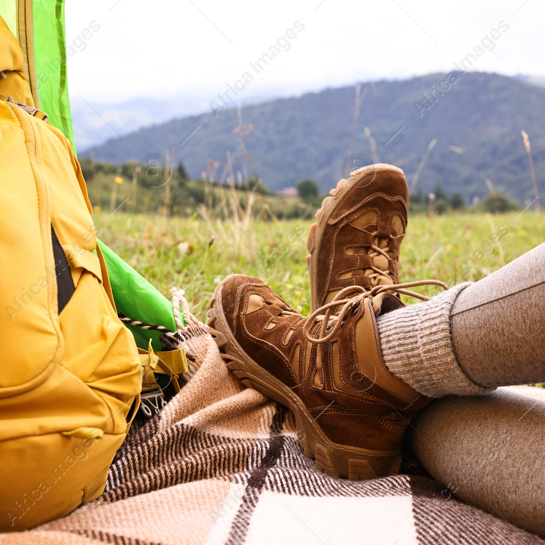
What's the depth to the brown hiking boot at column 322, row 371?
660 mm
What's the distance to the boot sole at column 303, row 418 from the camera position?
683 mm
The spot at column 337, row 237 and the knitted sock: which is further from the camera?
the spot at column 337, row 237
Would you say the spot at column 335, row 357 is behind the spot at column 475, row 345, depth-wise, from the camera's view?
yes
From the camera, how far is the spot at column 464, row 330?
532 mm
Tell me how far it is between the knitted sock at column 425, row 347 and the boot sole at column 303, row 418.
198 mm
